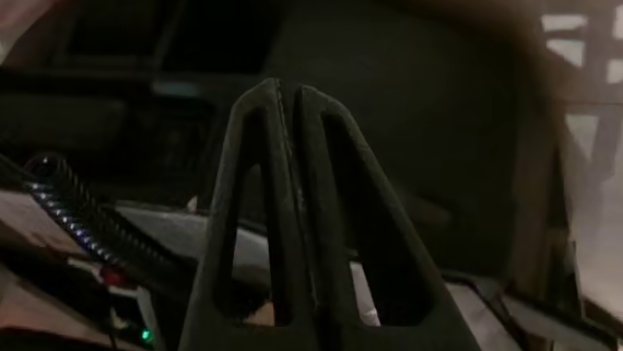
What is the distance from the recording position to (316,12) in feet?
1.573

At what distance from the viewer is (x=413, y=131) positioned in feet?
1.417

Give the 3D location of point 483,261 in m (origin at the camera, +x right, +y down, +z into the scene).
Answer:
(0.093, 0.046, 0.400)

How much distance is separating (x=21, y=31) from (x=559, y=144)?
0.470 meters

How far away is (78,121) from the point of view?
36.5cm

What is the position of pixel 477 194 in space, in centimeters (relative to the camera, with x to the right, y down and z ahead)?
(9.4, 1.0, 42.1)

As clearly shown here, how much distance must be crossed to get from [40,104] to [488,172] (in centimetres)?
26.4

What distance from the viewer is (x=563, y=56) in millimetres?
553

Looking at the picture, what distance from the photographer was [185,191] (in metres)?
0.336

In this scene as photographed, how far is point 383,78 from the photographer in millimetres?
450

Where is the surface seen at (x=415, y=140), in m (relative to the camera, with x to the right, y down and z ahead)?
(0.061, -0.022, 0.429)

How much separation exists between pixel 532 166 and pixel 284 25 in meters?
0.196

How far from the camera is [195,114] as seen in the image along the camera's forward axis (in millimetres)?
363

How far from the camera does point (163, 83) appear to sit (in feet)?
1.221

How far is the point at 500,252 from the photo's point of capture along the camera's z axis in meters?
0.407
